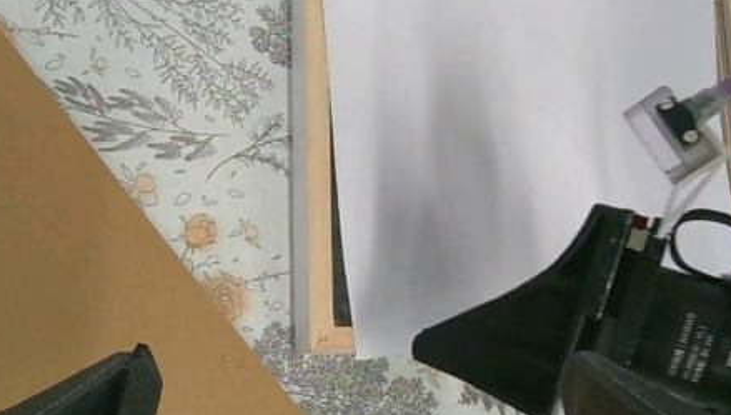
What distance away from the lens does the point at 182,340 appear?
1.216 feet

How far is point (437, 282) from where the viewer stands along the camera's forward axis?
1.515 ft

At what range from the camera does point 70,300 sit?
34.9 cm

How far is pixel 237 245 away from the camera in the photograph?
402mm

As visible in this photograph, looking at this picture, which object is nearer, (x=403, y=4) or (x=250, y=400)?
(x=250, y=400)

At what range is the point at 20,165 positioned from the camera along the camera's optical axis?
35.2 cm

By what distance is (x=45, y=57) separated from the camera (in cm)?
37.4

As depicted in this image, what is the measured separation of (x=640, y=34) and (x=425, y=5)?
221 mm

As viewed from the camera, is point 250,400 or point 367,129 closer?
point 250,400

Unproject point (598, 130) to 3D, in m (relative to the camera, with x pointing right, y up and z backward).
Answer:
(0.183, 0.059, -0.569)

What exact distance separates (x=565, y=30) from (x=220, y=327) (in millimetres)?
364

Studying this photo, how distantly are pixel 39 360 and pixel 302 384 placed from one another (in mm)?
140

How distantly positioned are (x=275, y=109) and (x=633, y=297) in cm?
23.7

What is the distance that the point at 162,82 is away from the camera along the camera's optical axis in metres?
0.40

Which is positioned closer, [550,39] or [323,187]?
[323,187]

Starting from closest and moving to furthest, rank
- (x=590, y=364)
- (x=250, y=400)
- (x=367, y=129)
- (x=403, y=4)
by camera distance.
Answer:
(x=590, y=364) < (x=250, y=400) < (x=367, y=129) < (x=403, y=4)

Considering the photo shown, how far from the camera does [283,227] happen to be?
0.42 m

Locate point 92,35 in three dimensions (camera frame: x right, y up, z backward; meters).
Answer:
(-0.145, 0.090, -0.389)

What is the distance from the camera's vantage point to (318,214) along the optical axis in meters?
0.41

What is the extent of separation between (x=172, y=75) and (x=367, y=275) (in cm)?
16.0

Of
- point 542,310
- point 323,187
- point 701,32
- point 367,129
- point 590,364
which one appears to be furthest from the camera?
point 701,32

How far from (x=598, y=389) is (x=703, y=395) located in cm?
19.1

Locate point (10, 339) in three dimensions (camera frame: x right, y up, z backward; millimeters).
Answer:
(-167, -62, -332)
